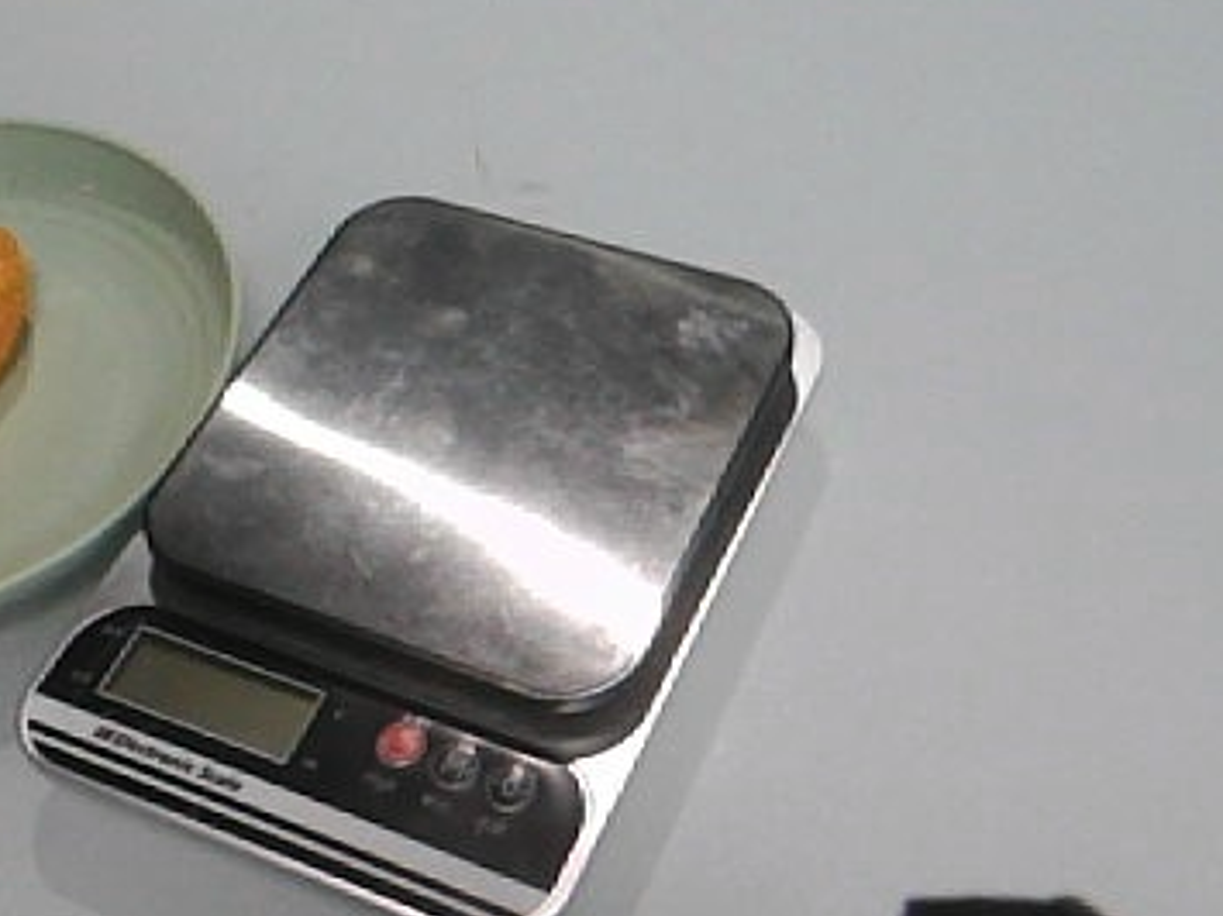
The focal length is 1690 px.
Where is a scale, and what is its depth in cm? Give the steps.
Position in the image: (384, 645)
Edge pixels: (196, 431), (680, 656)
Apparent size = √((680 - 196)² + (656 - 431)²) = 534 px
Actual size ≈ 14.0 cm
Depth = focal length · actual size / apparent size = 1690 · 14.0 / 534 = 44.3 cm
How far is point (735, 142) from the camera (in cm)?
55.1
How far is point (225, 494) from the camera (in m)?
0.433
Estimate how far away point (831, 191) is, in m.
0.533
